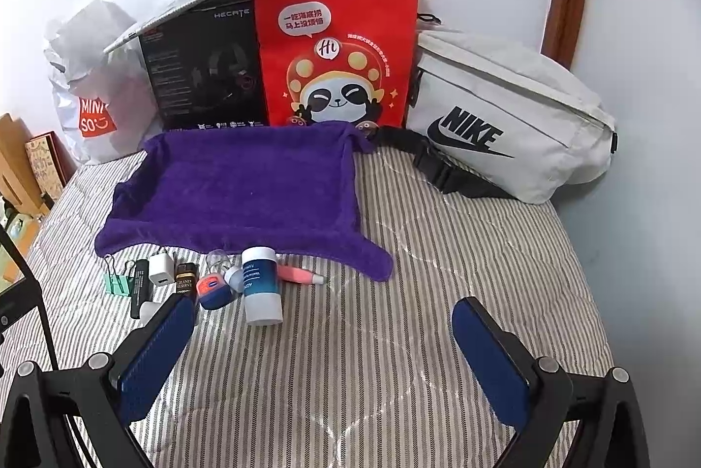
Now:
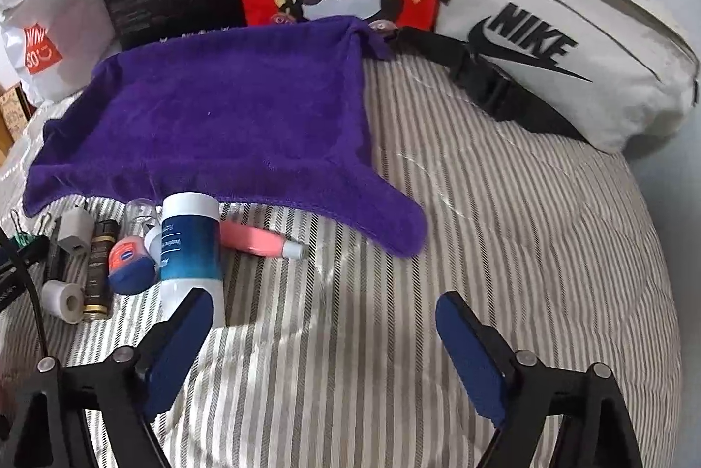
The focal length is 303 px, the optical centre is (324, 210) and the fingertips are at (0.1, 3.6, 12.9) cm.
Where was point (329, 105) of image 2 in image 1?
[332, 191]
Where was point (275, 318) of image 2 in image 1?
[309, 317]
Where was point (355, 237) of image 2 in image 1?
[352, 271]
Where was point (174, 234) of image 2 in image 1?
[254, 270]
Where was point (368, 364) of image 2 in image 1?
[363, 339]
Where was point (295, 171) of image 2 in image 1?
[319, 236]
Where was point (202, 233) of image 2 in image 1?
[270, 270]
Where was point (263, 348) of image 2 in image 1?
[304, 334]
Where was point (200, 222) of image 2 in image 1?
[269, 263]
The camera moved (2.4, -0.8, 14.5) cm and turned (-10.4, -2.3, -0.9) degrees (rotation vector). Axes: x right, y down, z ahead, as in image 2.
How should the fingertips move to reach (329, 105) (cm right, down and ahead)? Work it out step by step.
Same point in image 1: (332, 191)
Lens distortion: too large to triangulate
Estimated depth ≈ 25.3 cm
Right of the camera ≈ 0.4 cm
Down from the camera ≈ -9.1 cm
From the fingertips = (right, down, depth) - fingertips = (0.4, -9.1, 25.3) - (0.1, 3.6, 12.9) = (0.3, -12.7, 12.4) cm
Between the fingers? no
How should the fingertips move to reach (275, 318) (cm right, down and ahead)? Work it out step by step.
Same point in image 1: (309, 317)
Lens distortion: small
Corrected for the turn = (309, 317) rotated by (10.4, 2.3, 0.9) degrees = (320, 258)
Disparity in y = 258 - 318 = -60 px
Pixels from centre = 258 - 210 = 48 px
Depth = (focal length * move down - pixels from centre * move ahead) / disparity = (303 * (-0.8) - 48 * 14.5) / (-60) = (-242.4 - 696) / (-60) = -938.4 / (-60) = 15.6 cm
Right of the camera ≈ -2.7 cm
Down from the camera ≈ 5.9 cm
From the fingertips = (right, down, depth) - fingertips = (-2.7, 5.9, 15.6) - (0.1, 3.6, 12.9) = (-2.8, 2.3, 2.7) cm
Between the fingers? no
